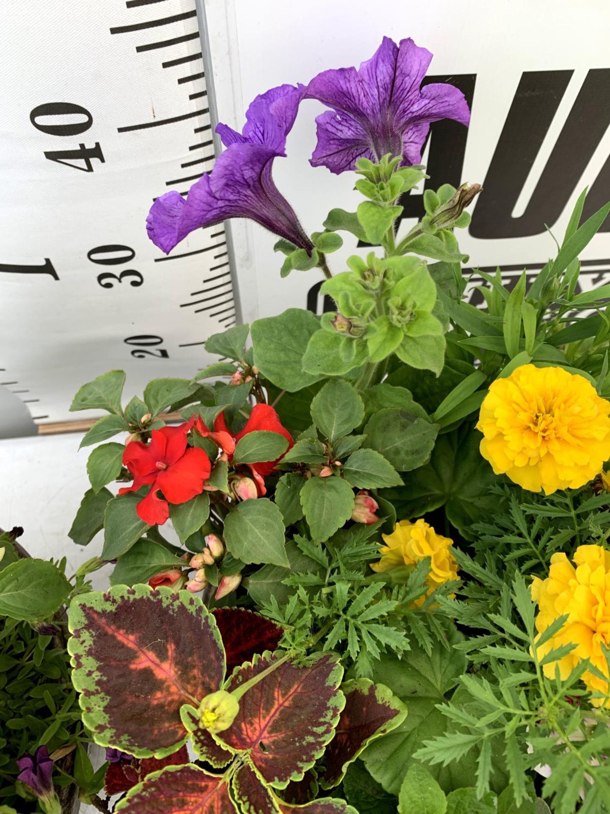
Q: Give me the depth of the small yellow marigold bloom at pixel 417,550.
A: 35.8 cm
Q: Give me the depth of the coleus leaf at pixel 142,664.
A: 32.3 cm
Q: Give me the depth of the red impatiens flower at pixel 166,471.
A: 33.6 cm
Q: Give me the depth of the purple petunia flower at pixel 237,179.
A: 33.0 cm
Q: Give me the depth of the spot at pixel 88,163.
A: 42.1 cm
